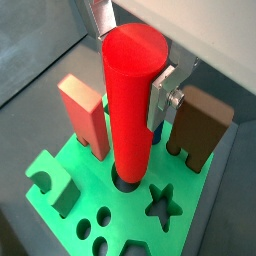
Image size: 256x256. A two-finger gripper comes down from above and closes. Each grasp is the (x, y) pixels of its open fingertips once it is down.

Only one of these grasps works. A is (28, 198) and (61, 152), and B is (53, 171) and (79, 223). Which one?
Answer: A

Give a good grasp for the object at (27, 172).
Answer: [[30, 198], [84, 188]]

